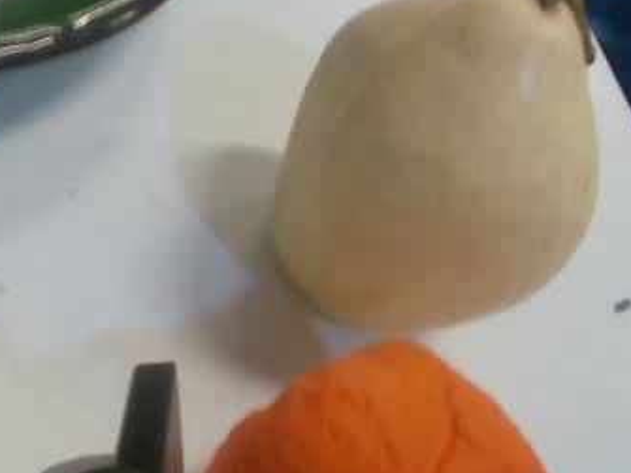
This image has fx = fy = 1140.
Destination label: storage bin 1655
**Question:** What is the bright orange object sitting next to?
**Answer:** The bright orange object is next to the pale, pear-shaped object.

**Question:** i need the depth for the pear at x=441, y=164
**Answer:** Approx. 9.3 inches

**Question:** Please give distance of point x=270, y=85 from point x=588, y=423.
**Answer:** Approx. 4.9 inches

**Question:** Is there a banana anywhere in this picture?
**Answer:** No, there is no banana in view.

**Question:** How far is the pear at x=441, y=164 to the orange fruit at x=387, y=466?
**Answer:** Approx. 2.5 inches

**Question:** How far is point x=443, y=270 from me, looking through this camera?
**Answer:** Approx. 9.9 inches

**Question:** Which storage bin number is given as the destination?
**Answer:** Bin 1655

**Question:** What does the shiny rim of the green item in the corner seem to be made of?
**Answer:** Metal, or something metallic-looking

